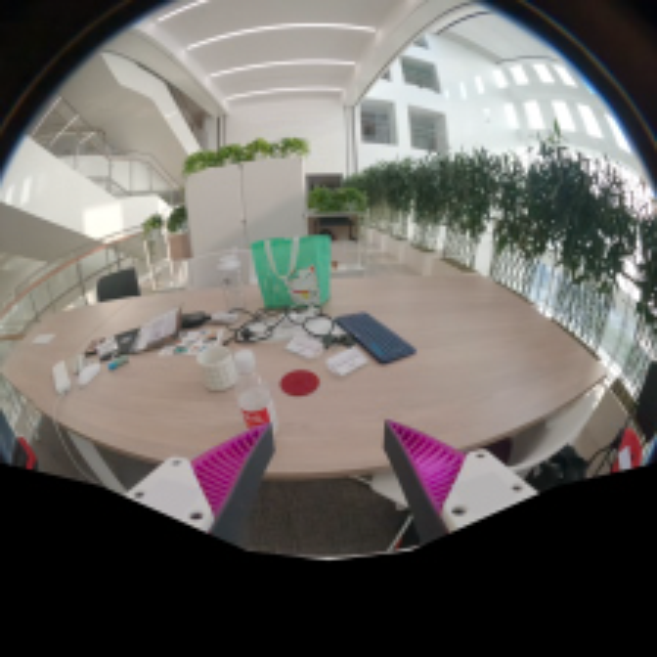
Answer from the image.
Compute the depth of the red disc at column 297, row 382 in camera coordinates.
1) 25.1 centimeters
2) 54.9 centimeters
2
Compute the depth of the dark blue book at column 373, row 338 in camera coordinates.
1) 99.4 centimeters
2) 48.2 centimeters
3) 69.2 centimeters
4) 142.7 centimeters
3
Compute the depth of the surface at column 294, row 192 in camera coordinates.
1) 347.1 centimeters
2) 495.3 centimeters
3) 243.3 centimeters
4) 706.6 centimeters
3
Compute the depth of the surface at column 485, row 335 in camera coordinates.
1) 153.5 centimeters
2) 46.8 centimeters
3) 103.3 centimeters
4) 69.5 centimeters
4
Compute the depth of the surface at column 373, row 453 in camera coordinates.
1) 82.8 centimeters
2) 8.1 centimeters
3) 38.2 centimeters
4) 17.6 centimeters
3
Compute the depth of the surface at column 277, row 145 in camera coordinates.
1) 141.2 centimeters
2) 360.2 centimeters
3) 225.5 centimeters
3
